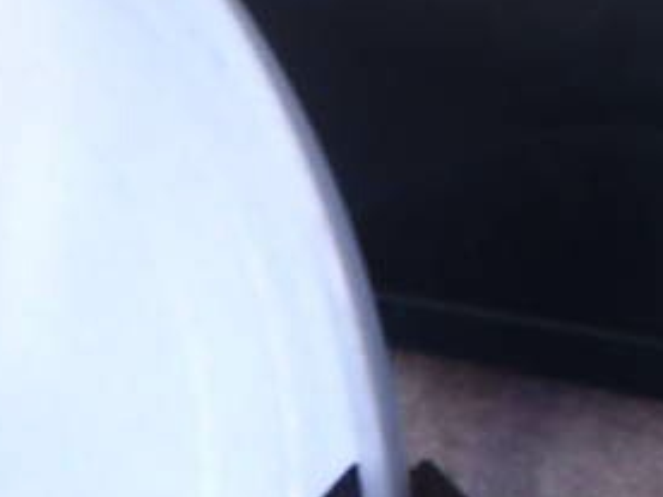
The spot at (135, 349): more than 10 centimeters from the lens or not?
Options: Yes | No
Yes
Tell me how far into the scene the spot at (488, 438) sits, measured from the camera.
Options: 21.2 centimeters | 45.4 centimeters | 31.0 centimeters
21.2 centimeters
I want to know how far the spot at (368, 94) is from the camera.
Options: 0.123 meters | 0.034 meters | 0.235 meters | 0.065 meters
0.235 meters
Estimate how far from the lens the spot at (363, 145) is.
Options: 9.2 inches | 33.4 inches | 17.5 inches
9.2 inches
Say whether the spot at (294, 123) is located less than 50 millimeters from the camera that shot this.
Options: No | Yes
No
